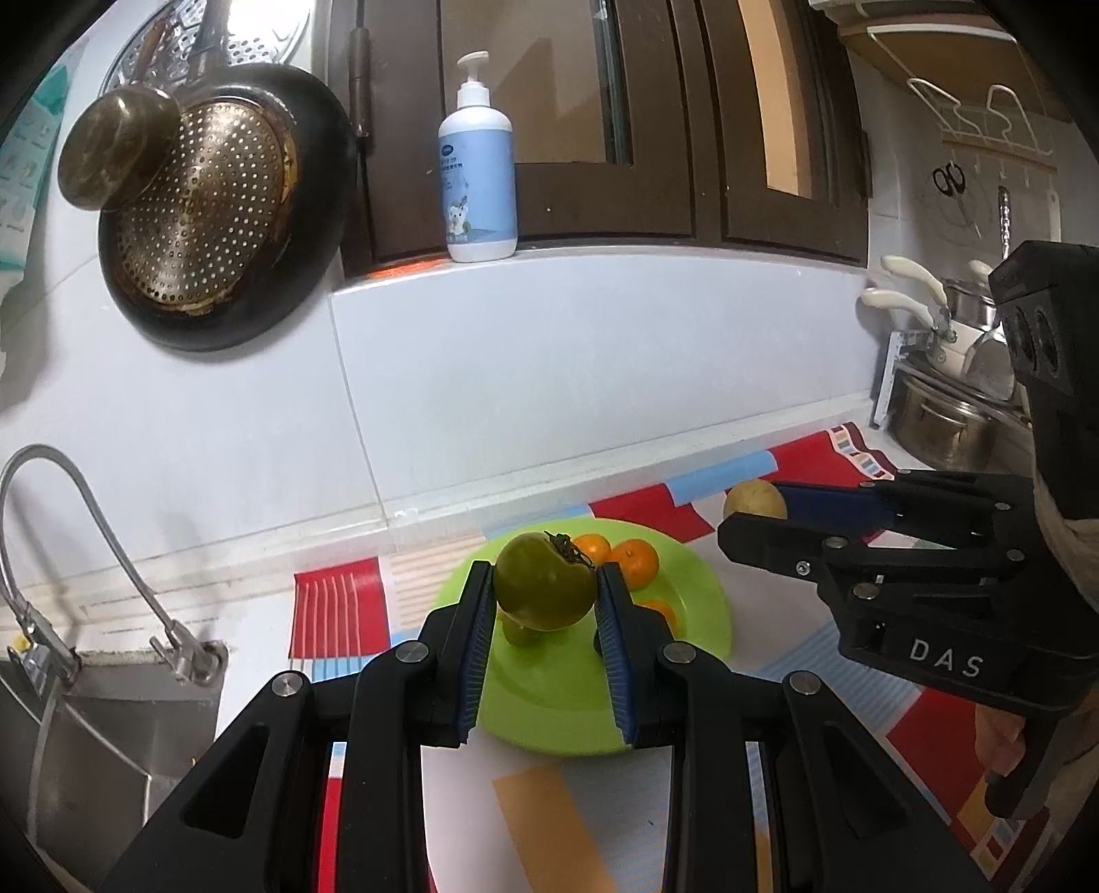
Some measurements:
[request] Pulled directly away from the camera, would the soap bottle at pixel 478,172 lead the way ahead of the brown fruit at pixel 754,501?
[reply] yes
[request] For someone standing behind the camera and facing the same way, is the brown fruit at pixel 754,501 to their left or right of the soap bottle at pixel 478,172?
[reply] right
[request] Suppose someone pokes the brown fruit at pixel 754,501 so it slides right in the picture; does it go away from the centre or toward the centre of the frame?
[reply] away from the centre
[request] Of the brown fruit at pixel 754,501 and the soap bottle at pixel 478,172, is the brown fruit at pixel 754,501 the one that isn't nearer the camera?
[reply] no
[request] If y coordinates were measured upward from the bottom edge of the photo, which of the soap bottle at pixel 478,172 or the green tomato at pixel 545,581 would have the larger y?
[reply] the soap bottle
